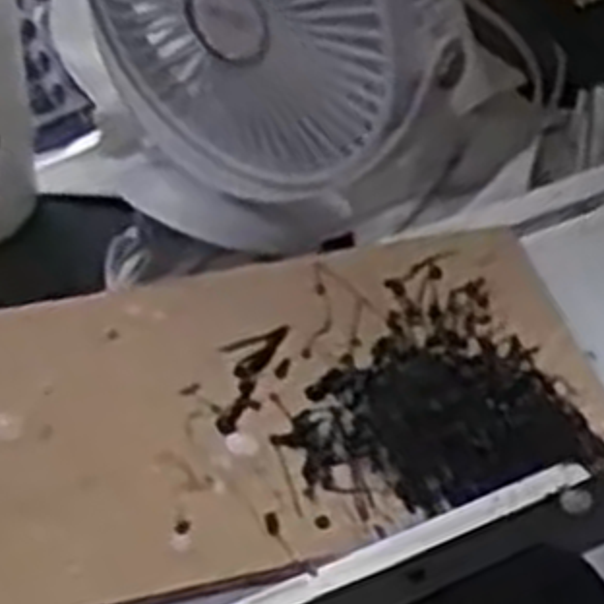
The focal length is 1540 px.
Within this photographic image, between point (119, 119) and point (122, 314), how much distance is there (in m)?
0.308

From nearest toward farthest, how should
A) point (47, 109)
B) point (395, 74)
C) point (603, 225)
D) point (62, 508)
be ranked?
point (62, 508) → point (603, 225) → point (395, 74) → point (47, 109)

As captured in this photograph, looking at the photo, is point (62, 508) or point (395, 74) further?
point (395, 74)

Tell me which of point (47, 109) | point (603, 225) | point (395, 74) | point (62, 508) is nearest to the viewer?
point (62, 508)

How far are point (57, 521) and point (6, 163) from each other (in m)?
0.300

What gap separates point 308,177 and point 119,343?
0.636 feet

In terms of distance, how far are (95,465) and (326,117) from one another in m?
0.242

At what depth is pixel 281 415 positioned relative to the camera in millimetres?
421

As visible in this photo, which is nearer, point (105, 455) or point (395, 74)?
point (105, 455)

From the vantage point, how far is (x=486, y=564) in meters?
0.326

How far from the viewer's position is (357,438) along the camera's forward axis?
0.413 m

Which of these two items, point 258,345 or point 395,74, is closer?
point 258,345

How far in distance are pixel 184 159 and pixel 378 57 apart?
14.0 centimetres

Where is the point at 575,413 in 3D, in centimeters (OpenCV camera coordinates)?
(7.4, 3.0, 41.2)

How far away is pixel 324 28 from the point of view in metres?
0.586

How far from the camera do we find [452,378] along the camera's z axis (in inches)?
16.60

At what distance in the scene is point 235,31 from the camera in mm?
614

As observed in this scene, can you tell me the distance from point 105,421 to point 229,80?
255mm

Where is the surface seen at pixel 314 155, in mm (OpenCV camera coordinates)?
(5, -58, 621)

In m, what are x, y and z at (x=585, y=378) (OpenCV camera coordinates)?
(0.079, 0.021, 0.428)

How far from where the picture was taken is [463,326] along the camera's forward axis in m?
0.445

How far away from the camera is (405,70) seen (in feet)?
1.868

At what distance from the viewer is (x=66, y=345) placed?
1.456 ft
